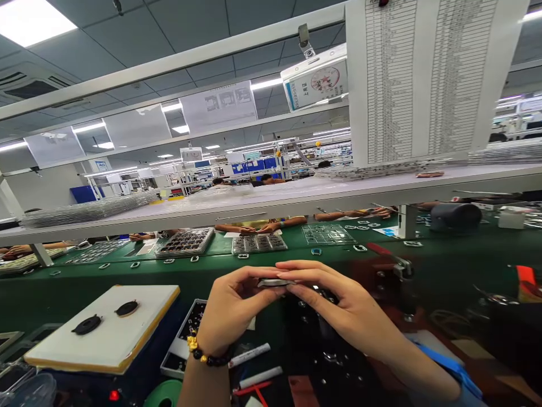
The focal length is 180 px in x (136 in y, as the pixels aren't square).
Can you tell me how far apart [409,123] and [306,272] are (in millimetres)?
340

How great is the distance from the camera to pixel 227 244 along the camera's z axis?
3.398 feet

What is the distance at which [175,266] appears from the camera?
2.518 ft

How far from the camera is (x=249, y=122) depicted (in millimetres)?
753

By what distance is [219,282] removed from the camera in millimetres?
225

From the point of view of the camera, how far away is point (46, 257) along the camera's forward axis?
0.812 m

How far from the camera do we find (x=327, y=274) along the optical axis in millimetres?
233

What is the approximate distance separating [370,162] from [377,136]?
55mm

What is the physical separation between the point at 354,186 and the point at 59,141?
125.2 cm

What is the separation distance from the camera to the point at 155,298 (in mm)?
386

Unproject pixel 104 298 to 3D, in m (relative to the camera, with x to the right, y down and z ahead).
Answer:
(-0.435, 0.338, 0.371)

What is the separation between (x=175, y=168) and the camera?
10.537ft

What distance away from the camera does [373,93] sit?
0.314 metres

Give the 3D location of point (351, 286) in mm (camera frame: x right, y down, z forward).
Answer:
(85, 123, 228)

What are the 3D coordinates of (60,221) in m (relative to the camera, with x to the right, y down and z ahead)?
(-0.639, 0.074, 0.393)
